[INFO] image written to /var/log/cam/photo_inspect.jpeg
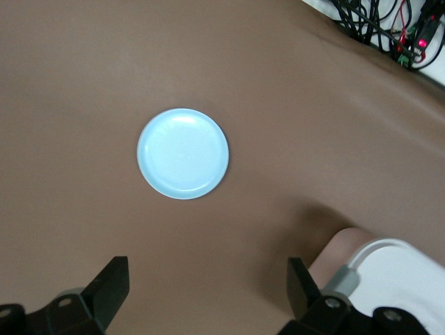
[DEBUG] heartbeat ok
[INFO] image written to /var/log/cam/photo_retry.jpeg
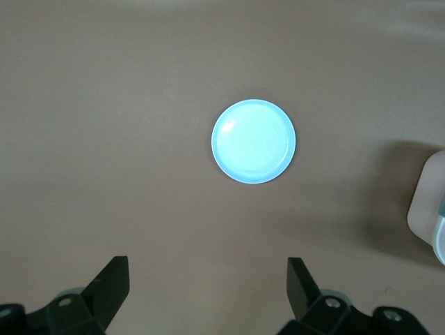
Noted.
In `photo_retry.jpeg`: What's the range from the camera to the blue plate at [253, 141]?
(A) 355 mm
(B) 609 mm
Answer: (B) 609 mm
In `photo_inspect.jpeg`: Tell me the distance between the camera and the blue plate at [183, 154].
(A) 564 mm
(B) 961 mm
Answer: (A) 564 mm
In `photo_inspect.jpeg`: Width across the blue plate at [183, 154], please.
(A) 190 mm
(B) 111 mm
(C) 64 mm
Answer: (A) 190 mm
